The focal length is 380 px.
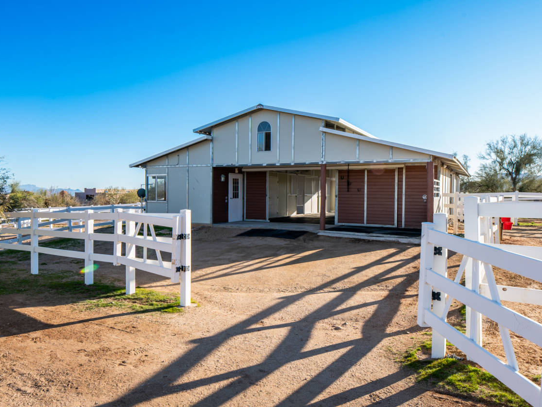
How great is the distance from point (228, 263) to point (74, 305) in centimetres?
431

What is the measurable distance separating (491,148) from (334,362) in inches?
1292

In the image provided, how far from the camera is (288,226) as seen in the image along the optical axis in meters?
15.0

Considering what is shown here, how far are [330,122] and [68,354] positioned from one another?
1213 cm

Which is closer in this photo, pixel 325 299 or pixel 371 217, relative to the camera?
pixel 325 299

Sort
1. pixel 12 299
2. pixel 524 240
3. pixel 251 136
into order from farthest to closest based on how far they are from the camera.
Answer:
1. pixel 251 136
2. pixel 524 240
3. pixel 12 299

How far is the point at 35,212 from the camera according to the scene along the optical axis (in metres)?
7.54

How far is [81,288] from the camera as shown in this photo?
6.32 meters

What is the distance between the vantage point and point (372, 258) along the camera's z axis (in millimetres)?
9279

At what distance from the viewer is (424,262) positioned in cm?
337

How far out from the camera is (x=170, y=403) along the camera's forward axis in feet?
9.11

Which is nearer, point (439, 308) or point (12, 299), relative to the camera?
point (439, 308)

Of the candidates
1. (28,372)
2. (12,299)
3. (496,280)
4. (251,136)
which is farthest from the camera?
(251,136)

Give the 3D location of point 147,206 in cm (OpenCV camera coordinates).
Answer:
(-569, 14, 1740)

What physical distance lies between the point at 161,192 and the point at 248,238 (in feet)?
19.8

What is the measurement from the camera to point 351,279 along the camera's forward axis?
285 inches

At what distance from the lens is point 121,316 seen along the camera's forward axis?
4.81 m

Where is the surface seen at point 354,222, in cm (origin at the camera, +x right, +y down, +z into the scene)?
(342, 76, 1531)

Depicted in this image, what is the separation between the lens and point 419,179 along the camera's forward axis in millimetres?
13958

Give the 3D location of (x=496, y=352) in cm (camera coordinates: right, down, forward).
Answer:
(218, 144, 360)

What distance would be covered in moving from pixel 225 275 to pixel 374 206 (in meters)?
8.72

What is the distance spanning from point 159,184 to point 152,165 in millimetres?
938

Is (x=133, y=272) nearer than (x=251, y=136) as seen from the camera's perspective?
Yes
